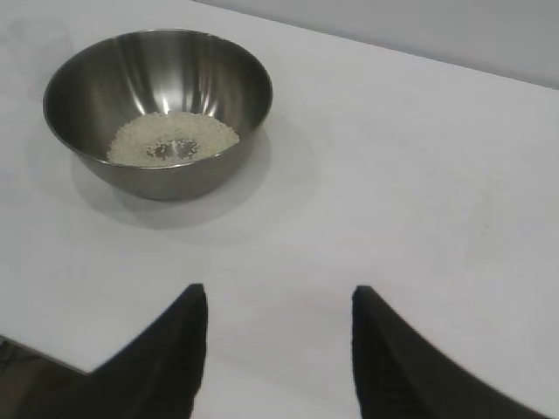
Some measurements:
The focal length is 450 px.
The physical width of the steel bowl comes out to 211 mm.
The distance from the camera to the steel bowl is 515 mm.
